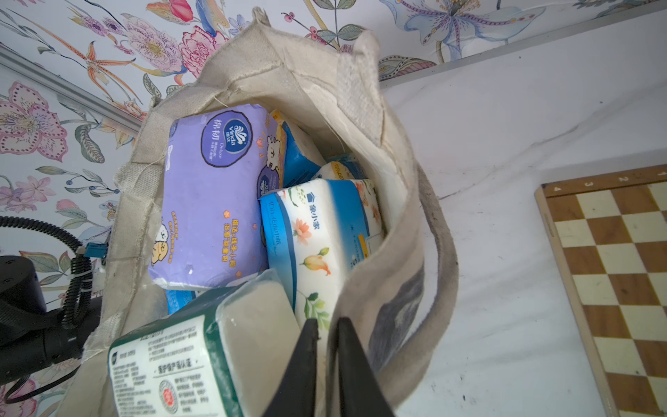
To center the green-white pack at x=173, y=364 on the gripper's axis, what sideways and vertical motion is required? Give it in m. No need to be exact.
Left by 0.08 m, down by 0.04 m.
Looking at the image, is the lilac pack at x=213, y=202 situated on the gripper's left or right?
Left.
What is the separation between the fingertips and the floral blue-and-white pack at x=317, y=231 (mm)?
Around 63 mm.
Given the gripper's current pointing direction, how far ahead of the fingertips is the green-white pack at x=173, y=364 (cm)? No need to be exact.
Around 1 cm.
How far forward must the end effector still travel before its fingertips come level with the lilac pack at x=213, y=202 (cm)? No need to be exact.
Around 9 cm.
